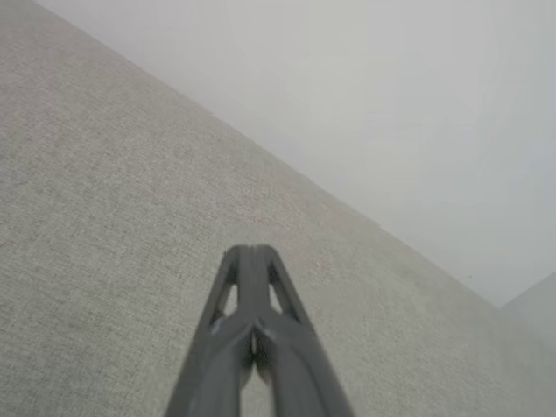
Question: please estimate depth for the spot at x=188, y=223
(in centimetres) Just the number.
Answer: 29.0

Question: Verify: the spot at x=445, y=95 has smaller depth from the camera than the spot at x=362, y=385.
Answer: no

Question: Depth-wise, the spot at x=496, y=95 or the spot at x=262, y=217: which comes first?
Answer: spot at x=262, y=217

